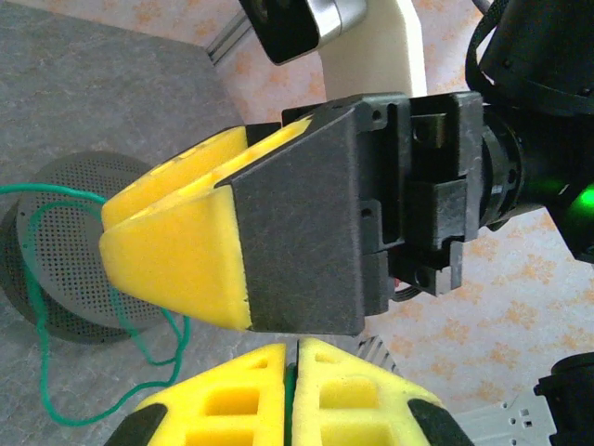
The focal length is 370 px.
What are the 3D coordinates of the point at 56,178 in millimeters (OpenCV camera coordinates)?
(-227, -43, 348)

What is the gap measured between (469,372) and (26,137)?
851 millimetres

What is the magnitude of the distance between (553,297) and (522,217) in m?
0.154

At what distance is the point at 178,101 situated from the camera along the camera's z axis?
0.636m

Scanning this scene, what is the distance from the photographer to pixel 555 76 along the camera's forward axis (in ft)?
0.435

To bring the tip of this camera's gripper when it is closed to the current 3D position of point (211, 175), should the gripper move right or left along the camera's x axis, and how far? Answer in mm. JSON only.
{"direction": "left", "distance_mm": 23}

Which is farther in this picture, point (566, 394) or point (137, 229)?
point (566, 394)

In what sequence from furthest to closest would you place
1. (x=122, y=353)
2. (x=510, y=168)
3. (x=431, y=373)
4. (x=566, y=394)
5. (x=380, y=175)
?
(x=431, y=373) > (x=122, y=353) > (x=566, y=394) > (x=510, y=168) > (x=380, y=175)

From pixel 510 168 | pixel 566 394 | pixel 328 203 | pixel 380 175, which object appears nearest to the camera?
pixel 328 203

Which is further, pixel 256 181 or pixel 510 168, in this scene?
pixel 510 168

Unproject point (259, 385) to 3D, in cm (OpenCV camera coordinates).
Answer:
(-0.6, 3.1, 7.0)

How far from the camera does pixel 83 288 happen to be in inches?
12.86

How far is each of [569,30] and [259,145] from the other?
116mm

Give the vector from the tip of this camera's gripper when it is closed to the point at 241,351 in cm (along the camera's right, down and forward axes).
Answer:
(-7.3, 14.6, 42.3)

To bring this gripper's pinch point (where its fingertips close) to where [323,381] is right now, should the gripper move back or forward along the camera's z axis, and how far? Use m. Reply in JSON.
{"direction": "back", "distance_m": 0.023}

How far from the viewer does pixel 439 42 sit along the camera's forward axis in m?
0.620

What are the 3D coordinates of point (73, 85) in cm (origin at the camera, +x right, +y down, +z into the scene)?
(-29.5, -18.6, 48.7)

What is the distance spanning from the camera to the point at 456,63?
24.31 inches

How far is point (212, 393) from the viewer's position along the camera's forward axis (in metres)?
0.070

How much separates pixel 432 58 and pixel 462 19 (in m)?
0.069

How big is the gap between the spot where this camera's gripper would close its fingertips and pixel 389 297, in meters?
0.043

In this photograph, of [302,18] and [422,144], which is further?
[302,18]

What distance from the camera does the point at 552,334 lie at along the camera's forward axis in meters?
0.656

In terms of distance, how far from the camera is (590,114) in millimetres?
137

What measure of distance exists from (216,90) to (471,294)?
2.125 feet

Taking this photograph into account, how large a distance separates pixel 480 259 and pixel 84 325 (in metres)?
0.647

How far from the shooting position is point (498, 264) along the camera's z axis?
26.32 inches
